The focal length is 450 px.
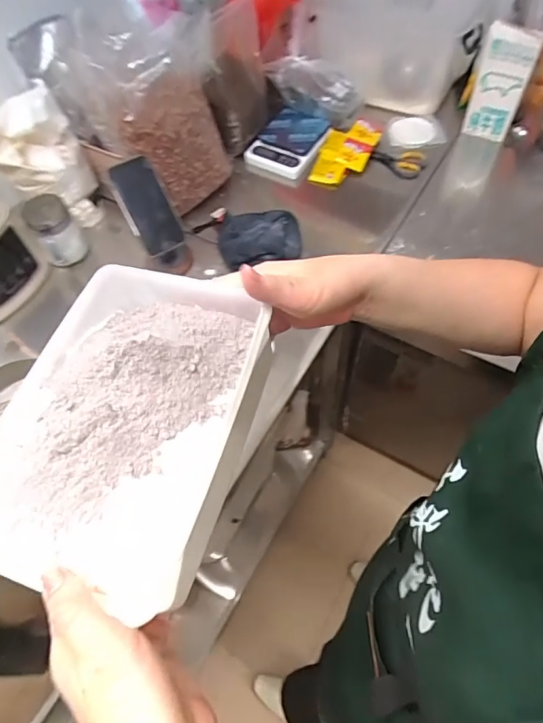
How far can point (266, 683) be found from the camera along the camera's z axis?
1215mm

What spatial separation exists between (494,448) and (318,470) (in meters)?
1.21

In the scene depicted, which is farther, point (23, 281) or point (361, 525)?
point (361, 525)

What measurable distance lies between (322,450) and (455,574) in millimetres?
1163

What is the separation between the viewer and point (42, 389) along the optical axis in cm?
31.3

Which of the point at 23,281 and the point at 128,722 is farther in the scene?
the point at 23,281

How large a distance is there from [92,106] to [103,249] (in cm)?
25.2

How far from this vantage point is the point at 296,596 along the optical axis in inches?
51.24

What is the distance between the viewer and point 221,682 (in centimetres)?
123.4

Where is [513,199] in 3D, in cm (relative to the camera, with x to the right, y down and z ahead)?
(54.2, -36.4, 101.3)

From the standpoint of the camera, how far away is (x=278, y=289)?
29.9 centimetres

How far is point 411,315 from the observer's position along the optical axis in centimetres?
37.9

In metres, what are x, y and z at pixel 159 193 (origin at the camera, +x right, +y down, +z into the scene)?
(-0.186, -0.278, 0.751)

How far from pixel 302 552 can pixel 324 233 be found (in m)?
0.99

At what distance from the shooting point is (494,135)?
982 mm

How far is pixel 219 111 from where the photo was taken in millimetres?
916

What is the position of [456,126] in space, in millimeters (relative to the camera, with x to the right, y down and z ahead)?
(416, -528, 1017)

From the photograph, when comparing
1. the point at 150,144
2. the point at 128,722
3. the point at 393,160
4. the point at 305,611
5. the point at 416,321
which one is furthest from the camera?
the point at 305,611

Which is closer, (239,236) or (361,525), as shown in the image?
(239,236)

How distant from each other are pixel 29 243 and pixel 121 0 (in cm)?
47.7

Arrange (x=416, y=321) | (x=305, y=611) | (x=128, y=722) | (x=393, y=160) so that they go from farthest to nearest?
(x=305, y=611), (x=393, y=160), (x=416, y=321), (x=128, y=722)

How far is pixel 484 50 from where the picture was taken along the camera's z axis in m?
0.88

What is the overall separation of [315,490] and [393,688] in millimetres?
1008
